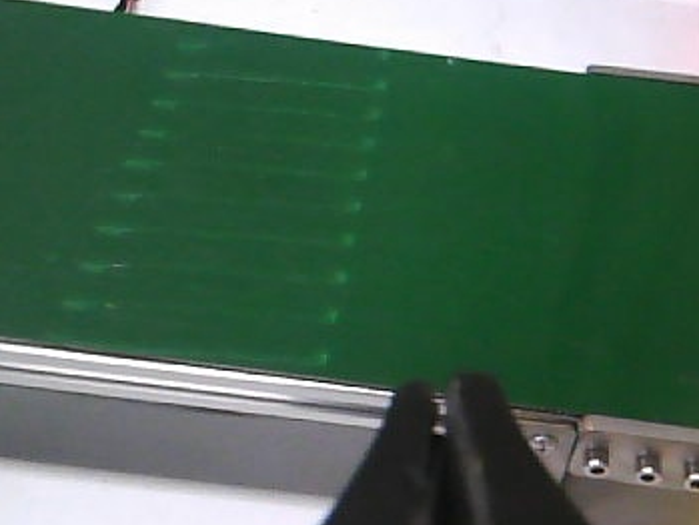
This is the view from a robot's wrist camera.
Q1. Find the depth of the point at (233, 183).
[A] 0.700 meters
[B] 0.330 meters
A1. B

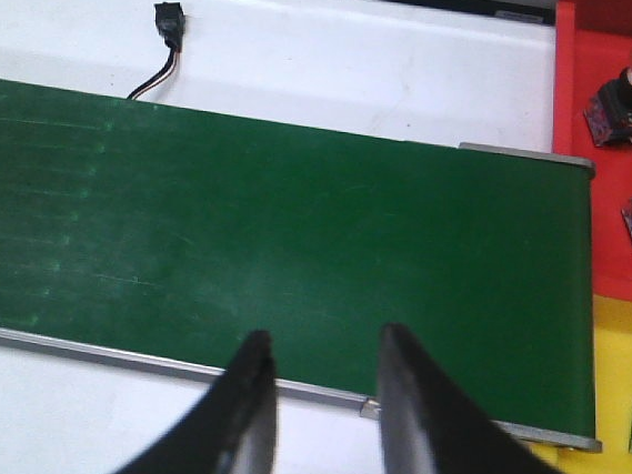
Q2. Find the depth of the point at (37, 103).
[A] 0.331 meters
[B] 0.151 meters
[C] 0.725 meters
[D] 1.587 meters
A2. A

